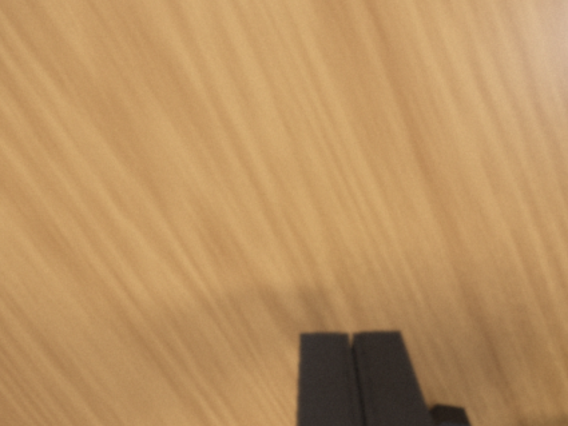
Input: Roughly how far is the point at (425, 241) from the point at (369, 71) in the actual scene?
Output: 42 mm
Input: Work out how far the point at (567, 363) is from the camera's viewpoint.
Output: 129 mm
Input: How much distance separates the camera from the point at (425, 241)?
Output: 119 mm
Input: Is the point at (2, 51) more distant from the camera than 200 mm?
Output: no
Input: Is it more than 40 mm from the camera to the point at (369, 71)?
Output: yes
